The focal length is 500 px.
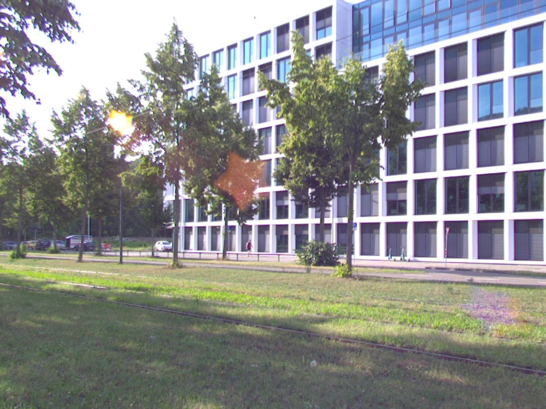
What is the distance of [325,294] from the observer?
12732 mm

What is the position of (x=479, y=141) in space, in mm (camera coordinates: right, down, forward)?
(15729, -4698, 36937)

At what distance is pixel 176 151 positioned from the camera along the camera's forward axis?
2360 cm

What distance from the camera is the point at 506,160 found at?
35.3m

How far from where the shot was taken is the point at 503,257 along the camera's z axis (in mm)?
35270

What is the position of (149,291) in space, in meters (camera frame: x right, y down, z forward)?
(-3.32, 2.29, 13.55)

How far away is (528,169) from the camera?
112 ft

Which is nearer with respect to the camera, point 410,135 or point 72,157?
point 410,135

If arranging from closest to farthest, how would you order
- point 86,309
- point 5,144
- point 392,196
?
point 86,309 < point 5,144 < point 392,196

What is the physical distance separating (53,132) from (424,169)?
89.3 ft

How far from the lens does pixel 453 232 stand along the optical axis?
38010 mm

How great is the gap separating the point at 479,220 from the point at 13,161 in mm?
33993

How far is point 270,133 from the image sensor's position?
53.3m

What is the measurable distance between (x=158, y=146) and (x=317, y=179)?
35.0ft

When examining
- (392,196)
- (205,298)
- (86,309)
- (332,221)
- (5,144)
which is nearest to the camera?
(86,309)

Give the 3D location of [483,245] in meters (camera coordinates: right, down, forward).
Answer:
(15.84, 3.03, 36.29)

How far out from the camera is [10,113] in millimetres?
7451

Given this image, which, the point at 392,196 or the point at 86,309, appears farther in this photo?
the point at 392,196

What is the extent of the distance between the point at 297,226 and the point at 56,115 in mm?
25677

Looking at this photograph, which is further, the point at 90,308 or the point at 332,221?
the point at 332,221

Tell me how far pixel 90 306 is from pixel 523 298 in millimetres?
9672

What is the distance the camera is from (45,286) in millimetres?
15560

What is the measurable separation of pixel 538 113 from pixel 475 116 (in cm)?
460
